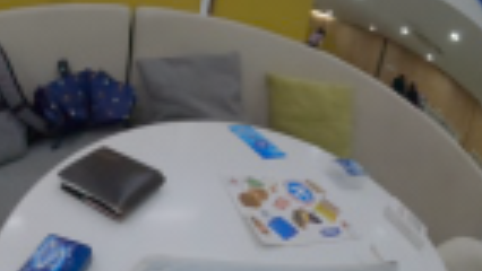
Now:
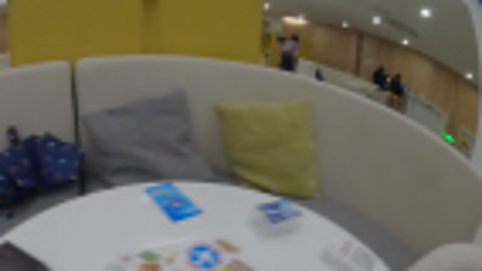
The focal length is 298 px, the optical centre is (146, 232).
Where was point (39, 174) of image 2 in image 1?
[90, 109]
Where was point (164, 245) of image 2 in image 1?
[264, 176]
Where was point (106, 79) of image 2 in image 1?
[166, 30]
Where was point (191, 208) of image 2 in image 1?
[276, 150]
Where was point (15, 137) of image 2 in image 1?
[66, 70]
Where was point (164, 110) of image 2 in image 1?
[220, 68]
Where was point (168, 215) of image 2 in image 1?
[257, 151]
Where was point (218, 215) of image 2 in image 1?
[300, 161]
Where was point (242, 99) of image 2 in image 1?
[291, 73]
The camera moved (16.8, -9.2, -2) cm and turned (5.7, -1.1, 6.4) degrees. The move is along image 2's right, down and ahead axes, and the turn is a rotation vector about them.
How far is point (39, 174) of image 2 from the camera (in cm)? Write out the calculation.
In image 1: (90, 109)
Lens distortion: too large to triangulate
Depth by eye ≈ 98.3 cm
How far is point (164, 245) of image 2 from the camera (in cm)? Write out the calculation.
In image 1: (264, 176)
Lens distortion: too large to triangulate
Depth by eye ≈ 49.4 cm
